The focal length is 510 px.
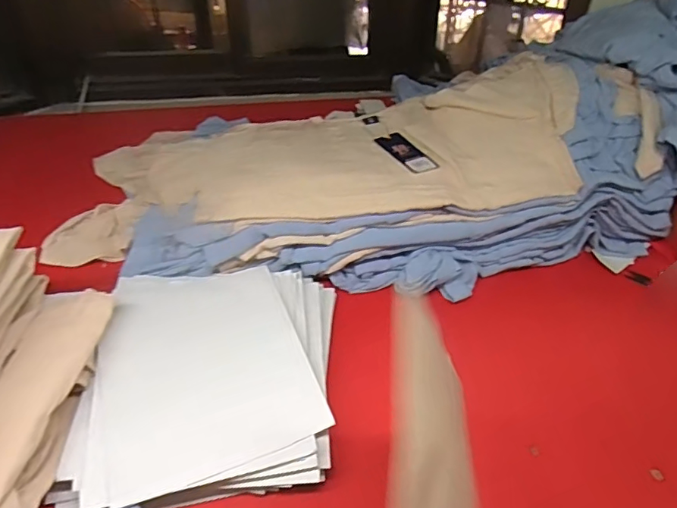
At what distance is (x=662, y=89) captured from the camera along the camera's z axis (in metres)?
0.759

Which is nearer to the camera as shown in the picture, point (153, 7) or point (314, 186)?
point (314, 186)

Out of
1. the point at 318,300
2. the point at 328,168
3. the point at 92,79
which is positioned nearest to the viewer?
the point at 318,300

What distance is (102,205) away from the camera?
0.788 m

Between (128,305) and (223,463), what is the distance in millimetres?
225

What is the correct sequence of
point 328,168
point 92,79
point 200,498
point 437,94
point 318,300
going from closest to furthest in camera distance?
point 200,498 → point 318,300 → point 328,168 → point 437,94 → point 92,79

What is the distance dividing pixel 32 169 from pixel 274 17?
80.4 centimetres

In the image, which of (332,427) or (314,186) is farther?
(314,186)

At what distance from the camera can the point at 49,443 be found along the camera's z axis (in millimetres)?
484

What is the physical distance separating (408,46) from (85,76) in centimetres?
85.2

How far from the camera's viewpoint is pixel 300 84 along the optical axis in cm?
148.4

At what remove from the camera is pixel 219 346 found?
0.572 meters

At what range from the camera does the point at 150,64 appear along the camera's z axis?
139.4cm

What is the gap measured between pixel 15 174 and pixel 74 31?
1.972 feet

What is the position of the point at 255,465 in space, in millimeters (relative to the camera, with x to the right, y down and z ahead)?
(-78, 200, 487)

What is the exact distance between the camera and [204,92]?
1.446 m

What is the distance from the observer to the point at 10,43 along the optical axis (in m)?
1.237

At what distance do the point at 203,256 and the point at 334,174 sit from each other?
8.18 inches

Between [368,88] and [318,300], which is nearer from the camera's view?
[318,300]

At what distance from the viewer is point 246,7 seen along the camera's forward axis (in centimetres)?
138.4

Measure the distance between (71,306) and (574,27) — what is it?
954 mm

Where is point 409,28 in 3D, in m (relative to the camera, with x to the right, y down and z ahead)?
(0.197, -0.619, 1.382)

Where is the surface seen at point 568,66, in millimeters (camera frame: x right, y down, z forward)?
(383, -313, 823)
